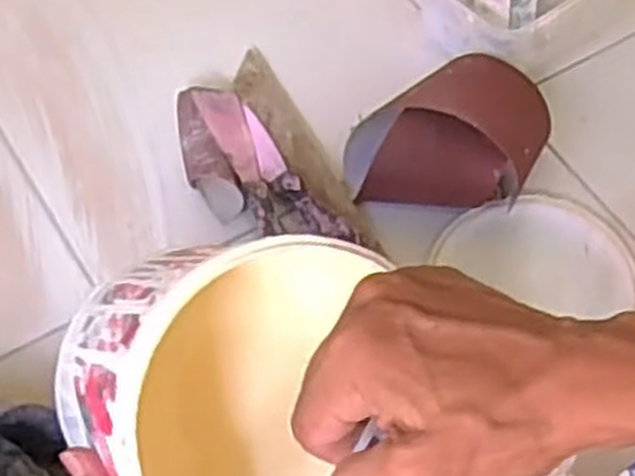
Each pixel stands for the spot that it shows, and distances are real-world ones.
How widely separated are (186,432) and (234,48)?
0.506 metres

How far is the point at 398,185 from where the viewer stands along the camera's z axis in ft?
2.488

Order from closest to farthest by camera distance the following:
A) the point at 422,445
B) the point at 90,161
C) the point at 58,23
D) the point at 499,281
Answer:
the point at 422,445 → the point at 499,281 → the point at 90,161 → the point at 58,23

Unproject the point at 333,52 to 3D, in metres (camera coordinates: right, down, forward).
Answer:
(0.017, -0.181, 0.910)

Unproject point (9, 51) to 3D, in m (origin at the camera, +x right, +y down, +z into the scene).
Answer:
(-0.281, -0.174, 0.920)

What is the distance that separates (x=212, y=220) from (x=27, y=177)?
16.5cm

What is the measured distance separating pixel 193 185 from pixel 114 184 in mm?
72

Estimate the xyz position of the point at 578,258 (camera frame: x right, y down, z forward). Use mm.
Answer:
(220, 17, 751)

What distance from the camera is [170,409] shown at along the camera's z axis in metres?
0.497

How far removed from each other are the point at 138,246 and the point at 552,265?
344 mm

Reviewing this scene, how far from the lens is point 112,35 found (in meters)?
0.928

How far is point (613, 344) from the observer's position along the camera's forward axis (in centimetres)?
30.3

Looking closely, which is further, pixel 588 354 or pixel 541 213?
pixel 541 213

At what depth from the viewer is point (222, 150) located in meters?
0.801

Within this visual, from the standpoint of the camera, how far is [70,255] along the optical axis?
2.615 feet

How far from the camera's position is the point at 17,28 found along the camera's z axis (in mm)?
938

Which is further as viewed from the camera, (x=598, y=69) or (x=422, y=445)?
(x=598, y=69)

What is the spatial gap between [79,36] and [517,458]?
74.4 cm

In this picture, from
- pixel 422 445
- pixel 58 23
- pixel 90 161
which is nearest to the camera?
pixel 422 445

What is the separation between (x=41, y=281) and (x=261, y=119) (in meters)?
0.229

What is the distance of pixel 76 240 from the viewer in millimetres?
804

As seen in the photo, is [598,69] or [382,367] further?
[598,69]

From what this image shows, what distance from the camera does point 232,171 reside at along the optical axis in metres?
0.797
